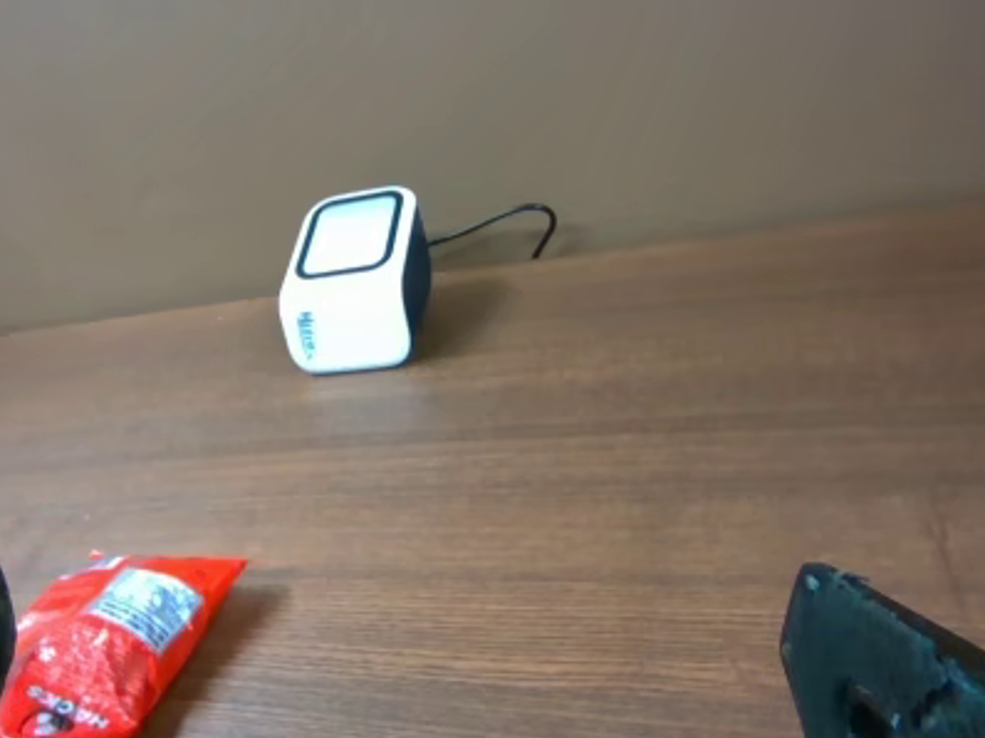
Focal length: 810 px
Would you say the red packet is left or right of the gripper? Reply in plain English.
To grasp the red packet, the jaws have to slide left.
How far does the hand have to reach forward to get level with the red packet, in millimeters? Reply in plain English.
The remaining forward travel before the fingers are even with the red packet is 169mm.
